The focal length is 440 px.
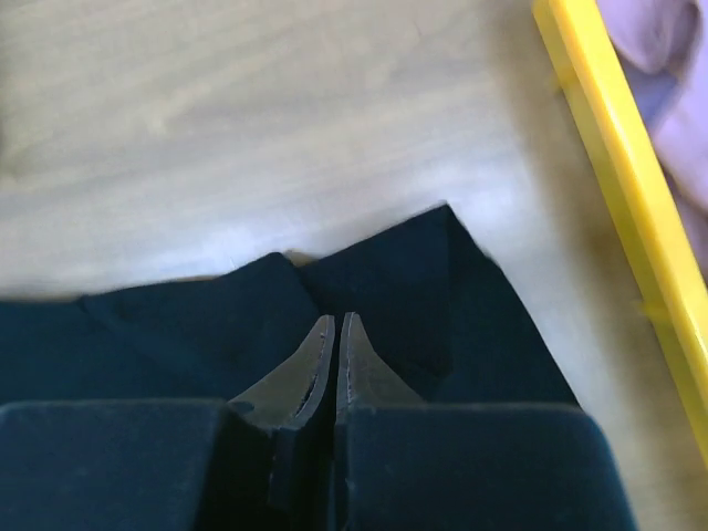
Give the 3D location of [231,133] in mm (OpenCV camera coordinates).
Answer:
(-71, -77, 249)

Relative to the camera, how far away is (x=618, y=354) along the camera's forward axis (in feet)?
0.789

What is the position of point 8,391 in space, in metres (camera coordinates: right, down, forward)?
(-0.213, 0.075, 0.264)

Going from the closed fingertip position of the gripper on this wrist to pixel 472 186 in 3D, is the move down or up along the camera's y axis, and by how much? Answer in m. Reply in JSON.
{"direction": "up", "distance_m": 0.064}

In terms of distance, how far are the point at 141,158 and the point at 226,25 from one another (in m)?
0.090

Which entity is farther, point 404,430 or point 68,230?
point 68,230

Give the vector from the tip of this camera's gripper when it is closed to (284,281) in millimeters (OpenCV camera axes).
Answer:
(-35, -12, 100)

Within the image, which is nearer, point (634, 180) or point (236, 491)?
point (236, 491)

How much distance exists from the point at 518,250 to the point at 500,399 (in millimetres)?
83

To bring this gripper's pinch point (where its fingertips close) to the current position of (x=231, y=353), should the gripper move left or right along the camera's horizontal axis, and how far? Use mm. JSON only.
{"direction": "left", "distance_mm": 66}

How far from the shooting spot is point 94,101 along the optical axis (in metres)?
0.254

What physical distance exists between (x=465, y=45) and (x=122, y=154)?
0.672 feet

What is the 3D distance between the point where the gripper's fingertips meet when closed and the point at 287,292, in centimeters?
10.5

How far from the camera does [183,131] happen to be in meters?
0.251

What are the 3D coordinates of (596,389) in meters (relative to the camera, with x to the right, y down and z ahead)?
(0.135, 0.068, 0.243)

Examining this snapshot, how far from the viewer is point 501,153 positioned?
23.8 centimetres

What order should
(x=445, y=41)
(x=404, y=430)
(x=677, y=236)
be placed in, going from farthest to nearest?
(x=445, y=41), (x=677, y=236), (x=404, y=430)

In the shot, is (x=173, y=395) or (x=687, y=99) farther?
(x=173, y=395)

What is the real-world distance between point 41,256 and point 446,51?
0.876 ft

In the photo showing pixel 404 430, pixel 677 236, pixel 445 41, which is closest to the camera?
pixel 404 430

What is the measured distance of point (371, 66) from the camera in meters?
0.240

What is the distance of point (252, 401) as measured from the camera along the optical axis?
77mm

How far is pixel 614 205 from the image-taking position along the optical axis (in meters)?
0.225

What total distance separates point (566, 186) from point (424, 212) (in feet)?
0.257

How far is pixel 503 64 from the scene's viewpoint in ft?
0.770

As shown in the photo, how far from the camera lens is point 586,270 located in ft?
0.784

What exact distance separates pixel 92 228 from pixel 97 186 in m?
0.025
